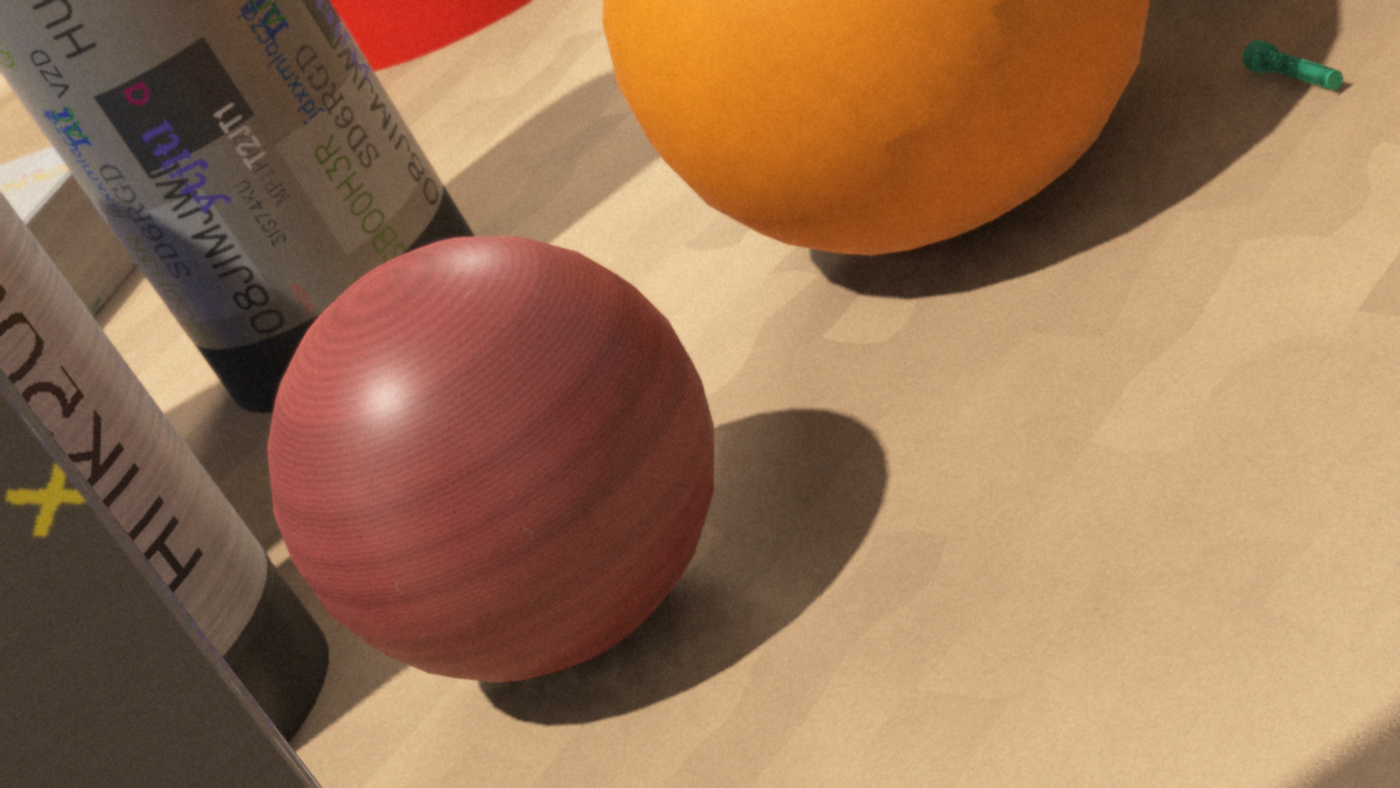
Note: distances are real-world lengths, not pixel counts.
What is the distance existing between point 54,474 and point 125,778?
0.055 feet

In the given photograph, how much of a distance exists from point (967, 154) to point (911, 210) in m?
0.012

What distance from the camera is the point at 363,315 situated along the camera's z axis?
0.275 metres

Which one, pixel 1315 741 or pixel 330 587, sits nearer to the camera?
pixel 1315 741

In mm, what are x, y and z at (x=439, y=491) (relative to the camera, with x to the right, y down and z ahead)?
(-30, 11, 264)

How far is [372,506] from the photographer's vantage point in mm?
267

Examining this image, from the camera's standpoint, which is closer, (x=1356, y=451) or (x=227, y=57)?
(x=1356, y=451)

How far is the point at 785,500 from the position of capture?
307mm

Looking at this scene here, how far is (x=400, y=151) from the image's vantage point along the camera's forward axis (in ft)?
1.322

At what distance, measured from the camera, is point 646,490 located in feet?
0.894

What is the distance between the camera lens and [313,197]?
1.274 ft

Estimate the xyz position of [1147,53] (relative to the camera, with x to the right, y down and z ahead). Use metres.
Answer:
(0.071, -0.054, 0.362)

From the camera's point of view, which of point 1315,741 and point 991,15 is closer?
point 1315,741

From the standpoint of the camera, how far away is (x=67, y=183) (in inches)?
19.49

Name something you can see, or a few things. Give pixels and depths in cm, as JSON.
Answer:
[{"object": "bolt", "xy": [1289, 65], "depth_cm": 33.0}]

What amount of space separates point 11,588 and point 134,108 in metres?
0.277

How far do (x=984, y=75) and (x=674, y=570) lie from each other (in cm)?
7.8

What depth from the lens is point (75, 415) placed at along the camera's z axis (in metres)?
0.294
